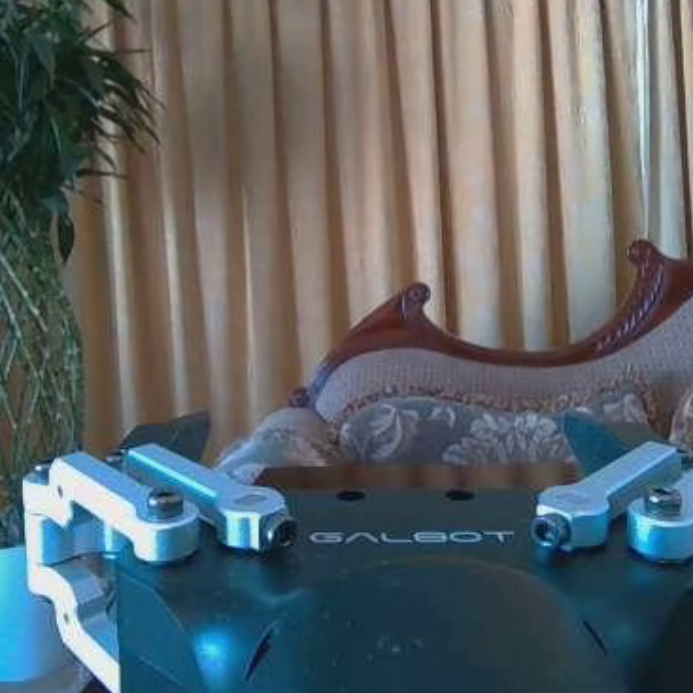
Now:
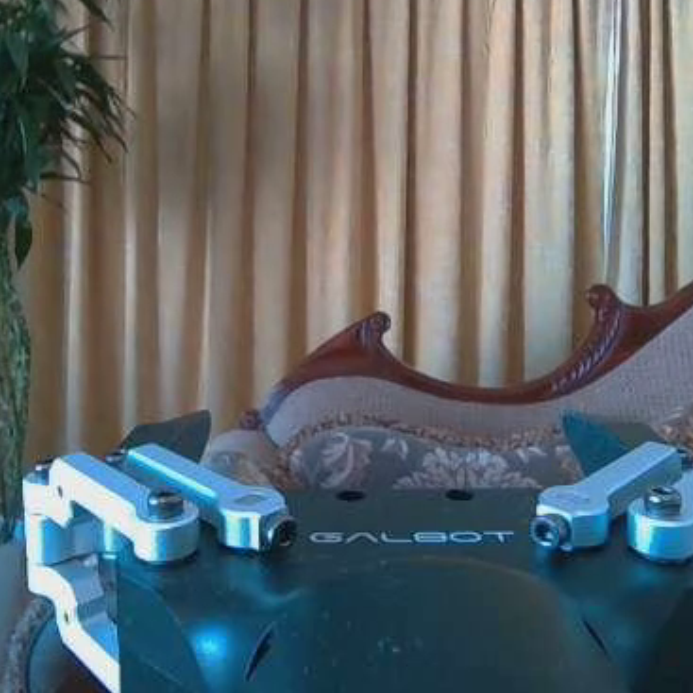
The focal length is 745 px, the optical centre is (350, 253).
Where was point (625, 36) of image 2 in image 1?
out of view
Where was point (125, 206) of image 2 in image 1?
[162, 197]
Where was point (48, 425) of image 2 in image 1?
[104, 415]
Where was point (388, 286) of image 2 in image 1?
[426, 256]
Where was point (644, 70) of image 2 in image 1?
[675, 18]
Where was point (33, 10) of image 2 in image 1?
[56, 11]
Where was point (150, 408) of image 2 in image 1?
[202, 393]
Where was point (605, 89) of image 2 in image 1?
[634, 41]
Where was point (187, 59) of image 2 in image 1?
[211, 47]
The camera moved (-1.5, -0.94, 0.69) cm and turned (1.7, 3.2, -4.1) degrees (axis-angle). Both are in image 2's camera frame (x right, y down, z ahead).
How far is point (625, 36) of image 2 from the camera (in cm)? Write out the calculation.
In image 1: out of view, so can't triangulate
Depth: about 234.8 cm
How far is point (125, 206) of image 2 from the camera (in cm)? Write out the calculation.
In image 1: (162, 197)
Lens distortion: small
With the camera's turn undone = (162, 197) rotated by (-1.7, -3.2, 4.1) degrees = (121, 203)
Parallax in x = 121 - 125 = -4 px, too small to triangulate
Depth: about 247.6 cm
